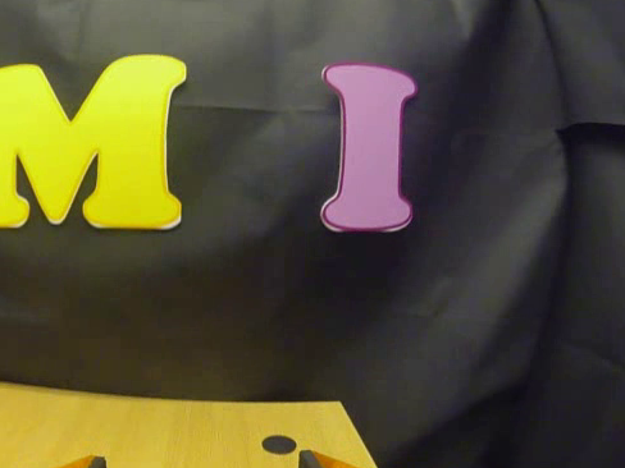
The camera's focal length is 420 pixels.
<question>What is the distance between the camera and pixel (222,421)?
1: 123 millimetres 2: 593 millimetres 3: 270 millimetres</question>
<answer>2: 593 millimetres</answer>
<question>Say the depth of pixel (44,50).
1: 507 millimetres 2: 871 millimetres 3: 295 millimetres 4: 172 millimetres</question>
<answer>1: 507 millimetres</answer>
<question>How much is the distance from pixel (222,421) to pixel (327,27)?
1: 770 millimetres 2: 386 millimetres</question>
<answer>1: 770 millimetres</answer>
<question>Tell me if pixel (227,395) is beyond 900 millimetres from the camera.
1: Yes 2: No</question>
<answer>2: No</answer>
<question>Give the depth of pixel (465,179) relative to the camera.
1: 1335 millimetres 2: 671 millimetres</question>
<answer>2: 671 millimetres</answer>
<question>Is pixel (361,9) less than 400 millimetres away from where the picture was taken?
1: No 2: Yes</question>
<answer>1: No</answer>
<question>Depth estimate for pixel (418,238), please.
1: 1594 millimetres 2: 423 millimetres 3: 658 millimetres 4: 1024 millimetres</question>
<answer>3: 658 millimetres</answer>
